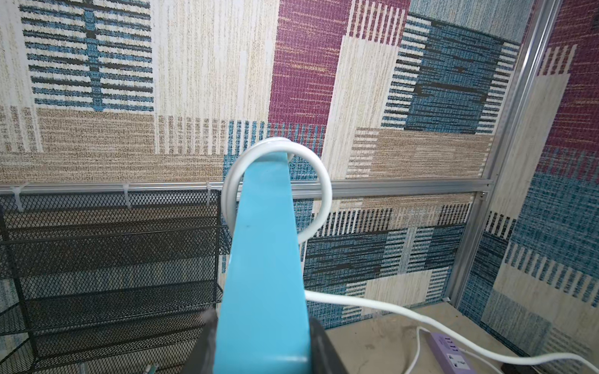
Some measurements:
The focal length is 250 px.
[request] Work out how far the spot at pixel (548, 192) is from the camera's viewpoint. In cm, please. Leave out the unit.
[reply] 72.9
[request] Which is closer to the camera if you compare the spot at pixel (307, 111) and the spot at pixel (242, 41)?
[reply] spot at pixel (242, 41)
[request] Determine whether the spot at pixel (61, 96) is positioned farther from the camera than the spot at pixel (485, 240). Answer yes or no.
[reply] No.
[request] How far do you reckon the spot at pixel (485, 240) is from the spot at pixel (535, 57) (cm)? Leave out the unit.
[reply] 47.2
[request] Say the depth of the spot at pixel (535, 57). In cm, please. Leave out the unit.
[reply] 73.1
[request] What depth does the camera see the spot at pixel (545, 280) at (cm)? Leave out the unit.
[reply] 74.0
